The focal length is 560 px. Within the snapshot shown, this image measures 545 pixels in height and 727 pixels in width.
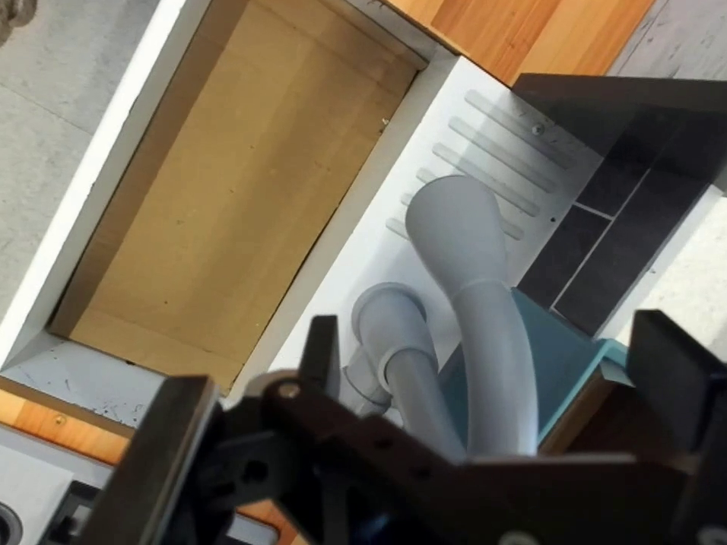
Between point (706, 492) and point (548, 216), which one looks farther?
point (548, 216)

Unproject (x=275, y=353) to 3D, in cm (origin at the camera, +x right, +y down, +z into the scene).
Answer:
(-5.9, 5.5, 38.0)

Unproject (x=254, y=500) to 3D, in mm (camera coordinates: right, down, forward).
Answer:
(-22, 47, 116)

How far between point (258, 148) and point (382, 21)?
0.129m

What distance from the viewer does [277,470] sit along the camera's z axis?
116 mm

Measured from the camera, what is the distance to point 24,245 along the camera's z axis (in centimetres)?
90.6

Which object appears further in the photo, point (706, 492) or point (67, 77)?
point (67, 77)

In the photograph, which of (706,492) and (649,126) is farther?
(649,126)

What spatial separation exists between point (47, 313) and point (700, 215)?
0.433m

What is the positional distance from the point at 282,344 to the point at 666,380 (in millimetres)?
271

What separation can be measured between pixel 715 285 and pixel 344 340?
3.243 ft

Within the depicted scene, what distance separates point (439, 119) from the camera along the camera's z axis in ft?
1.128

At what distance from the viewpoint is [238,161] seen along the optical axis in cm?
42.8

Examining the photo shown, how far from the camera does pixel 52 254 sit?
1.168 feet

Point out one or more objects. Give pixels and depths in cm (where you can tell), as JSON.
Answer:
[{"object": "white sink basin", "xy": [234, 173], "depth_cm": 43.0}, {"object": "spout", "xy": [467, 242]}]

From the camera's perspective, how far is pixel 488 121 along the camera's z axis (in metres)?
0.347

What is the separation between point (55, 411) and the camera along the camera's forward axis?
37.3 centimetres

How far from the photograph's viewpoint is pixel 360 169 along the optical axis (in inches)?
17.58
